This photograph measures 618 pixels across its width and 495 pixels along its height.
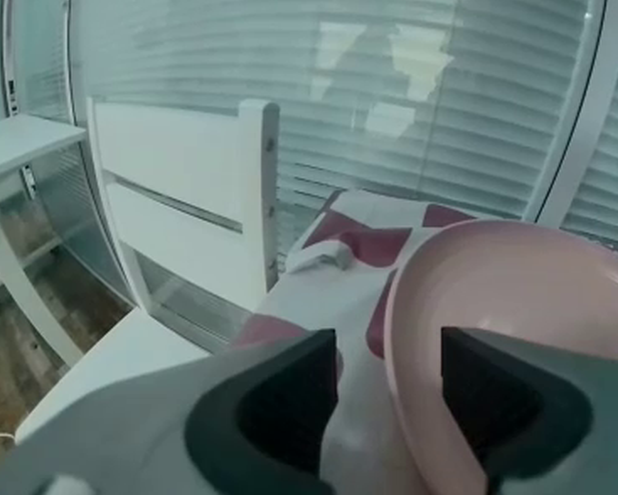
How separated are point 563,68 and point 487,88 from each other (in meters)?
0.09

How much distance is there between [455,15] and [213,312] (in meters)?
0.65

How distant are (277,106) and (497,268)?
209mm

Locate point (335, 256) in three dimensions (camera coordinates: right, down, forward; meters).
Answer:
(0.017, 0.006, 0.169)

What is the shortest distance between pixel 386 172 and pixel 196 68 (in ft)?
1.04

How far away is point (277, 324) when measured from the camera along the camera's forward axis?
0.464 ft

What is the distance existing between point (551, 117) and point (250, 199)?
0.32m

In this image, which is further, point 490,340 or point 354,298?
point 354,298

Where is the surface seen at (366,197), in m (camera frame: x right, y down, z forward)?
(0.058, -0.051, 0.252)

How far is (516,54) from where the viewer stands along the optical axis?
0.15m

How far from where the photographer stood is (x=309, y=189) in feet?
1.16

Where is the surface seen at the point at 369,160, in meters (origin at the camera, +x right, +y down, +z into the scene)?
(0.071, -0.106, 0.290)

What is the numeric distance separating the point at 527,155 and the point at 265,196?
0.28 metres

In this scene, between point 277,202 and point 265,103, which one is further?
point 277,202

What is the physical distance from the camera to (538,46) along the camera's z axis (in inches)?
5.13

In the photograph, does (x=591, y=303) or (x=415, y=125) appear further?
(x=415, y=125)

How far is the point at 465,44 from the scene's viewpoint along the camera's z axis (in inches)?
6.60

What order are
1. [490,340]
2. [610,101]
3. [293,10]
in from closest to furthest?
[490,340]
[610,101]
[293,10]

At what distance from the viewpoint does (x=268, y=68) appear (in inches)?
10.94

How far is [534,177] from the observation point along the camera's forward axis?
0.20 meters

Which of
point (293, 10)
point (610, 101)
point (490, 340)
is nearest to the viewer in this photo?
point (490, 340)

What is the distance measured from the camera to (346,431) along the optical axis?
0.316 ft

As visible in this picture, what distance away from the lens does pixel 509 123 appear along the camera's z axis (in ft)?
0.62
